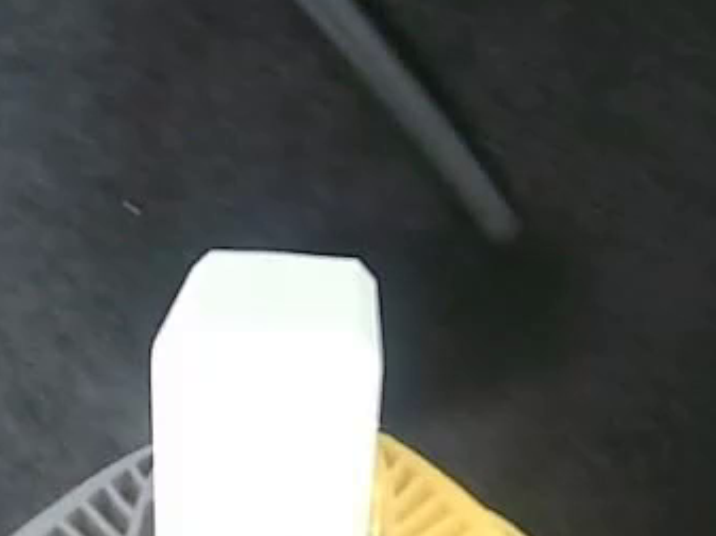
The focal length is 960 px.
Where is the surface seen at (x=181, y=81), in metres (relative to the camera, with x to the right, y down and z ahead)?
(-0.022, -0.023, 0.118)

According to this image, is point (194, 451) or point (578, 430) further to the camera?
point (578, 430)

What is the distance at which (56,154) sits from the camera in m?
0.12

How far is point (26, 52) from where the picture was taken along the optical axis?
116 millimetres

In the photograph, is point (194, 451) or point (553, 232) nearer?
point (194, 451)

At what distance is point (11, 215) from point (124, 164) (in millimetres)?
16

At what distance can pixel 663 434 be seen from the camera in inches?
5.22

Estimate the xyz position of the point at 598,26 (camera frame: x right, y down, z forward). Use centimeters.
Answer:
(2.8, -2.8, 11.9)

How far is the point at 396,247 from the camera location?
0.12 metres

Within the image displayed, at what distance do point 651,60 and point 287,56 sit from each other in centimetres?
4.3

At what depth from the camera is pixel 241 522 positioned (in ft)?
0.33

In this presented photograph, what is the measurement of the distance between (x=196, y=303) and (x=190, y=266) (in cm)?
2.6

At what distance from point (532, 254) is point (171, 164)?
4.7 centimetres

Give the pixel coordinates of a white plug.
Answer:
(262,375)

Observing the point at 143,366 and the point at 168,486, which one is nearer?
the point at 168,486

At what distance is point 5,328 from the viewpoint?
125 millimetres

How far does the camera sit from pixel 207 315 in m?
0.10

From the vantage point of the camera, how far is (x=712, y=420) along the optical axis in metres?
0.13
